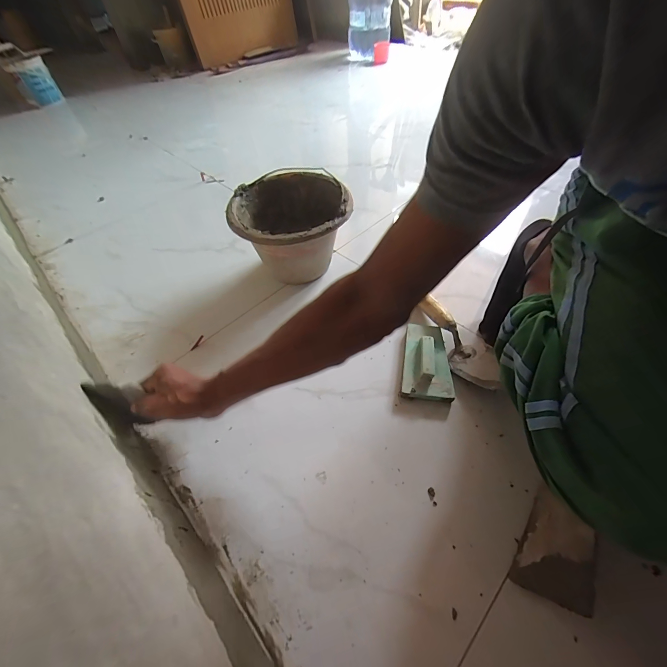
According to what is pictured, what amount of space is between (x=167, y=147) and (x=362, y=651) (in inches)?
63.15

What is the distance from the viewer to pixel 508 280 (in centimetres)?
59.2

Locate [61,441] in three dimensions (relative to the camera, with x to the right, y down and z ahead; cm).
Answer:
(-26.8, 10.6, 30.1)

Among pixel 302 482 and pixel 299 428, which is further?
pixel 299 428

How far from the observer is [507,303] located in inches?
23.53

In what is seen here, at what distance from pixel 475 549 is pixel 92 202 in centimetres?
132.6

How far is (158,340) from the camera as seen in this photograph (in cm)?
62.8

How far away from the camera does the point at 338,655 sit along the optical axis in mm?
348

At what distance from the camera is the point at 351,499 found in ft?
1.443

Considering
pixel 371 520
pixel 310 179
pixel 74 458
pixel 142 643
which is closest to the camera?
pixel 142 643

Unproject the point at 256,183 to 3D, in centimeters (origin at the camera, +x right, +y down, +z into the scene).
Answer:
(-17.2, -33.1, 67.5)

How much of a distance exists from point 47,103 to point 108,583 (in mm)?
2528

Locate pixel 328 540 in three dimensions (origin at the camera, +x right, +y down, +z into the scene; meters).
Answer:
(-0.007, 0.274, 0.410)

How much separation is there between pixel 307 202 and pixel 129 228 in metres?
0.584

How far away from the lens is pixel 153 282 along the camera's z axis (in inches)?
28.21

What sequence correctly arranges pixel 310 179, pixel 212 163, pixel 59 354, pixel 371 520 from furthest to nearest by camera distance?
pixel 212 163 → pixel 310 179 → pixel 59 354 → pixel 371 520

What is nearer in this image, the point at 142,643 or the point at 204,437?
the point at 142,643

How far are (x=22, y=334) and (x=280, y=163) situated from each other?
1840mm

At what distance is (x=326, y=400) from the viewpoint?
0.528 metres

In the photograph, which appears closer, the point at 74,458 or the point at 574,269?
the point at 74,458

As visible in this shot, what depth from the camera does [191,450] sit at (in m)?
0.493

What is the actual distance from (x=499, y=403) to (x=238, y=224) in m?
0.569

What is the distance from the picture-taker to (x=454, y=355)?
1.868 feet
